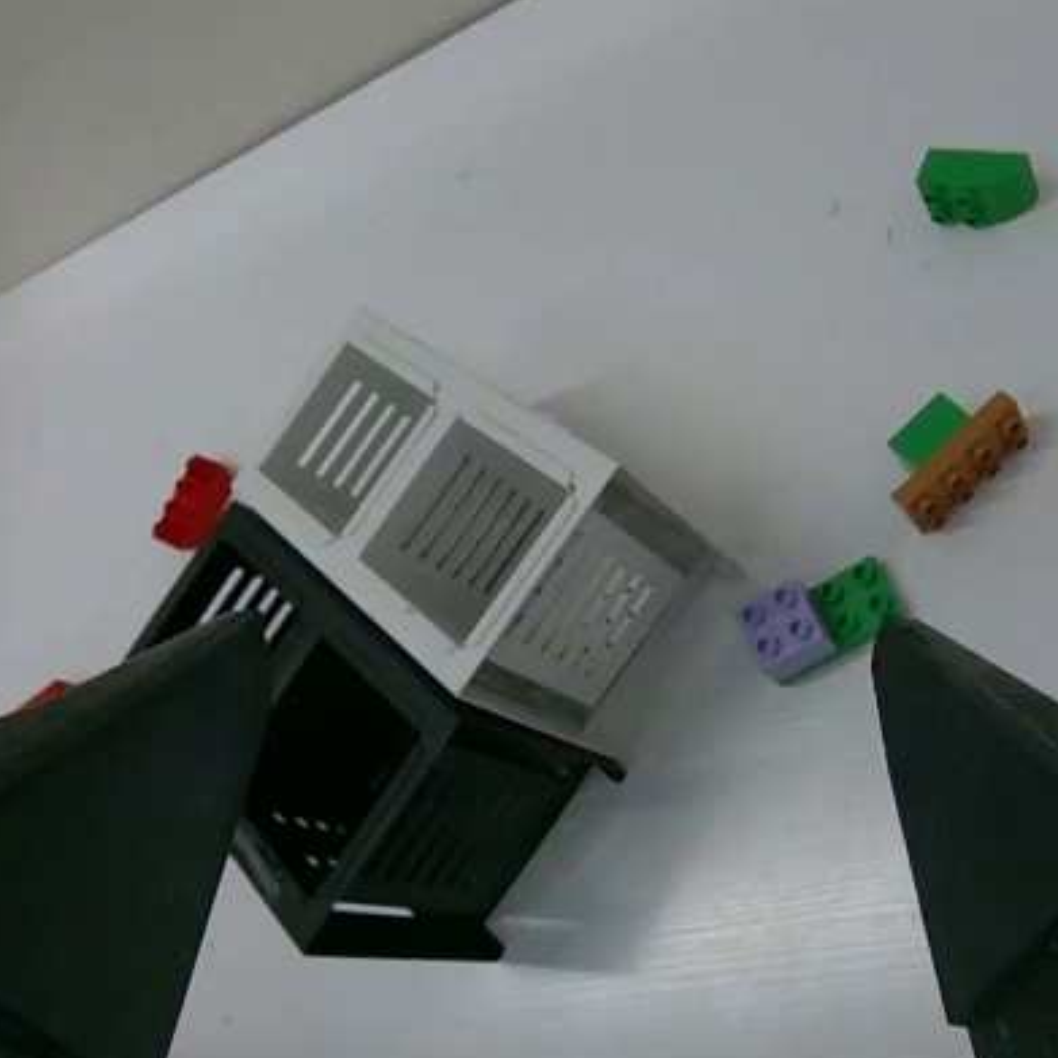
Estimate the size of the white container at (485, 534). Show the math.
Real span: about 20.0 cm
Edges: (291, 415), (640, 648)
Apparent span = sqrt((640 - 291)^2 + (648 - 415)^2) = 420 px
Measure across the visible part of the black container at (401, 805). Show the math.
Real span: about 10.6 cm
Edges: (257, 885), (413, 661)
Apparent span = sqrt((413 - 257)^2 + (885 - 661)^2) = 273 px
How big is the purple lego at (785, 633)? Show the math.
Real span: about 3.4 cm
Edges: (765, 595), (803, 667)
Apparent span = sqrt((803 - 765)^2 + (667 - 595)^2) = 81 px
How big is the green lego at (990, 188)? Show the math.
Real span: about 5.3 cm
Edges: (918, 188), (1037, 188)
Apparent span = 1037 - 918 = 119 px
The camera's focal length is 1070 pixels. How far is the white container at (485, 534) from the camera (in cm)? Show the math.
Depth = focal length * real span / apparent span = 1070 * 20.0 / 420 = 51.0 cm
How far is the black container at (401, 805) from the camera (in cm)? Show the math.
Depth = focal length * real span / apparent span = 1070 * 10.6 / 273 = 41.5 cm
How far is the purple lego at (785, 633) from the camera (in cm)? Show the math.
Depth = focal length * real span / apparent span = 1070 * 3.4 / 81 = 44.9 cm
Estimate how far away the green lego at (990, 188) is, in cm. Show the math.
Depth = focal length * real span / apparent span = 1070 * 5.3 / 119 = 47.7 cm
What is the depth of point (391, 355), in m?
0.48
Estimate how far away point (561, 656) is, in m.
0.48
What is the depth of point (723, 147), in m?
0.61
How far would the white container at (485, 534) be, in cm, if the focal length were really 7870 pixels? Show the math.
Depth = focal length * real span / apparent span = 7870 * 20.0 / 420 = 374.8 cm
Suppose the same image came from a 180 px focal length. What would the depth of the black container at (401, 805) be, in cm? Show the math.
Depth = focal length * real span / apparent span = 180 * 10.6 / 273 = 7.0 cm
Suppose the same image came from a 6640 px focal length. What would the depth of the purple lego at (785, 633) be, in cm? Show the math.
Depth = focal length * real span / apparent span = 6640 * 3.4 / 81 = 278.7 cm
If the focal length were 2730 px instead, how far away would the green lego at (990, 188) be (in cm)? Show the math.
Depth = focal length * real span / apparent span = 2730 * 5.3 / 119 = 121.6 cm
